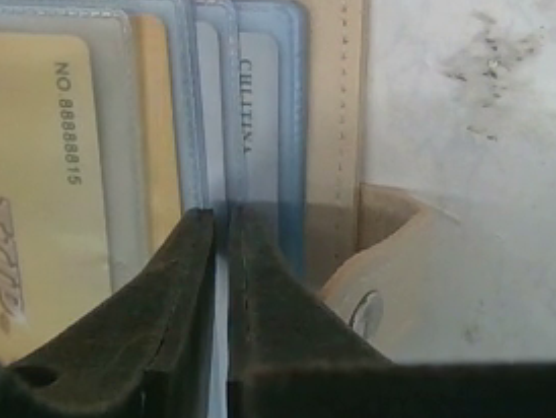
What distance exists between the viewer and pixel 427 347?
162 millimetres

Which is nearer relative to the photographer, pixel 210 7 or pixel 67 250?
pixel 210 7

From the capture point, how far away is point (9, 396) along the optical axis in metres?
0.040

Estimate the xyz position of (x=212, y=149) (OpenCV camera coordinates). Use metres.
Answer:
(-0.013, -0.012, 0.151)

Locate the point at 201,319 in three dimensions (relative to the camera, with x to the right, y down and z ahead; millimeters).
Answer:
(-11, 15, 111)

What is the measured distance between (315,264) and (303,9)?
4.9cm

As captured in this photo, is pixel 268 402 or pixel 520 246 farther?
pixel 520 246

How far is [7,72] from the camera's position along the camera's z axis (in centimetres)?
15.1

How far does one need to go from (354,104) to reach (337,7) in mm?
18

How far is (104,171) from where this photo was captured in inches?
6.14

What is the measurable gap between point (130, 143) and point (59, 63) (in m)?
0.020

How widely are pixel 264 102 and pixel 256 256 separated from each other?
1.61 inches

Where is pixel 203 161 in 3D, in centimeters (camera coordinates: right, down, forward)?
(-1.4, -0.9, 15.2)

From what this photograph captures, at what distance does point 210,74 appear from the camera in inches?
5.74

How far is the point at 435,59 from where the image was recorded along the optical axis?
0.139m

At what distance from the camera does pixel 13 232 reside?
166 millimetres

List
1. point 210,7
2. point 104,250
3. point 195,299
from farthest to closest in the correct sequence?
1. point 104,250
2. point 210,7
3. point 195,299

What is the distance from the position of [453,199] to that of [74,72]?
7.5 cm

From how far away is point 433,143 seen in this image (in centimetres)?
14.5

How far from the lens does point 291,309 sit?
0.096 metres

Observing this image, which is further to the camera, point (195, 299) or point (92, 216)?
point (92, 216)

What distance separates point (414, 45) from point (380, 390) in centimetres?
11.3

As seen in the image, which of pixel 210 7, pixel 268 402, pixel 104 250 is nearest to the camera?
pixel 268 402
